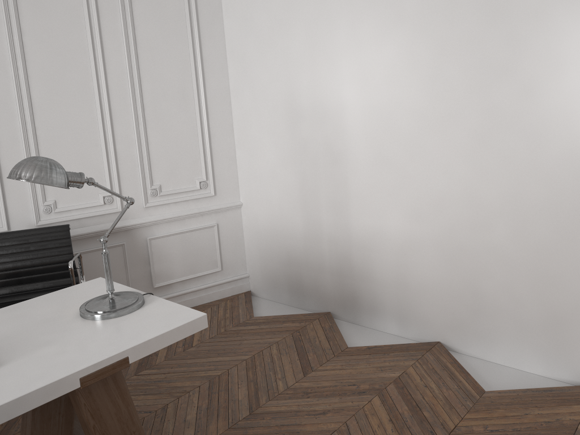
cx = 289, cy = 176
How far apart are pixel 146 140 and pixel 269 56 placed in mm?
1141

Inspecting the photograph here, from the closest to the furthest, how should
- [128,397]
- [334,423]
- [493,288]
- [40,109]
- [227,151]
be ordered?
[128,397] → [334,423] → [493,288] → [40,109] → [227,151]

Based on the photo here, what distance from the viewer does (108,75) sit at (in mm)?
3671

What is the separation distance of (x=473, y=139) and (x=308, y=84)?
1.26 metres

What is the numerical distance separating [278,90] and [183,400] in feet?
7.28

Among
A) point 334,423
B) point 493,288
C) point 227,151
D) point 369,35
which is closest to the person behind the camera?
point 334,423

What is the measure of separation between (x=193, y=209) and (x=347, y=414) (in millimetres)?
2115

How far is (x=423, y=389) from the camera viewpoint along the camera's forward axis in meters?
2.69

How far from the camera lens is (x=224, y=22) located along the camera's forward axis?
13.5 ft

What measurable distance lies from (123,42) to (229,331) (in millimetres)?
2255

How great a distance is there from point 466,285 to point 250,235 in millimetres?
1905

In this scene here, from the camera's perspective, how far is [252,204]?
4216 millimetres

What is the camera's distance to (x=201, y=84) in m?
4.04

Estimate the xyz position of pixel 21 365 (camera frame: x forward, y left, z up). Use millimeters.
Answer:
(1730, 929, -650)

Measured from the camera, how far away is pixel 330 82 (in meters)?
3.48

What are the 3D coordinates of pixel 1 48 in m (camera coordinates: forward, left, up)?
(3.31, 1.90, 0.84)

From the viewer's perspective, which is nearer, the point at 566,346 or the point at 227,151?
the point at 566,346

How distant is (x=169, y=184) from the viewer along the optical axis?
397 centimetres

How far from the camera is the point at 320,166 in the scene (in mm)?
3654

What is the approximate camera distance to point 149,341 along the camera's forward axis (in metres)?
1.85

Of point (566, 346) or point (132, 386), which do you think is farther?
point (132, 386)

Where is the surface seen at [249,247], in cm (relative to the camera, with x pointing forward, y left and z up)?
(433, 35, -61)

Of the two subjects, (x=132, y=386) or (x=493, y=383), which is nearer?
(x=493, y=383)
